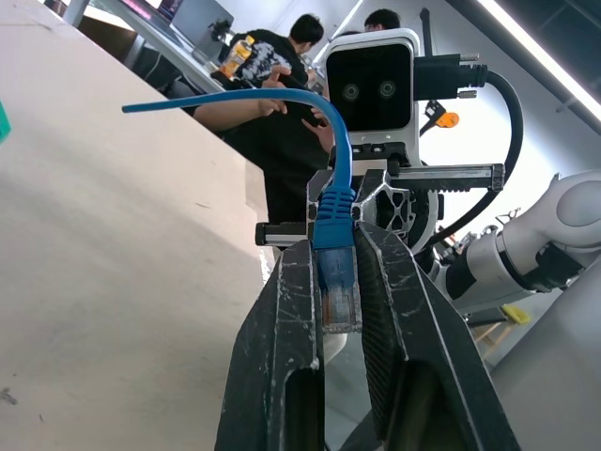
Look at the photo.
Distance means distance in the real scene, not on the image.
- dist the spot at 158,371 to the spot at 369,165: 6.6 inches
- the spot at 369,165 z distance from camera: 6.7 inches
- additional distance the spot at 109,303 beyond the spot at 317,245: 5.4 inches
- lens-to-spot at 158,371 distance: 8.5 inches
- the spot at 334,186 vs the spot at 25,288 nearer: the spot at 334,186
